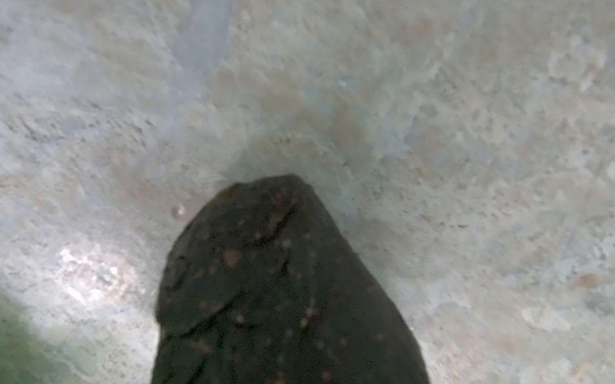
What depth does the camera see pixel x=387, y=186 at? -> Approx. 0.103m.
What depth does the camera see pixel x=83, y=24 at? -> Approx. 0.086m.
What depth does the camera see pixel x=315, y=354 at? -> Approx. 0.062m.
What depth does the camera see pixel x=266, y=130 at? -> Approx. 0.096m.
What depth does the camera see pixel x=560, y=223 at? -> Approx. 0.111m.
What depth does the camera see pixel x=8, y=225 at? -> Approx. 0.095m.
If I'm looking through this camera, how far away is pixel x=310, y=58? -> Approx. 0.093m.
